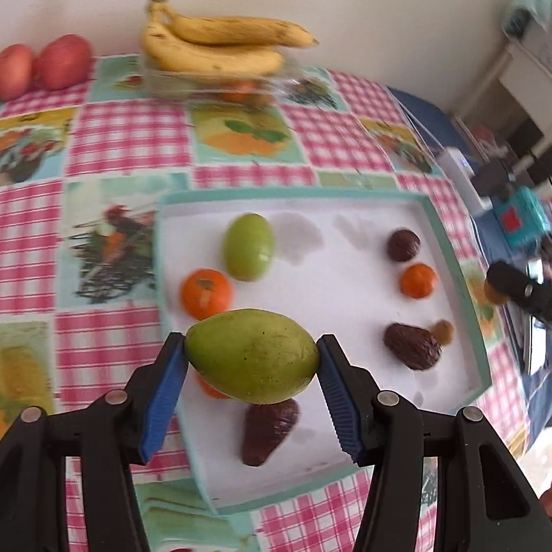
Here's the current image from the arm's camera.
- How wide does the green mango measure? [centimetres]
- It's about 4.8 cm across.
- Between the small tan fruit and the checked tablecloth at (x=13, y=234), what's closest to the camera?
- That's the checked tablecloth.
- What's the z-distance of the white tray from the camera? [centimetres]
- 28.8 cm, roughly.
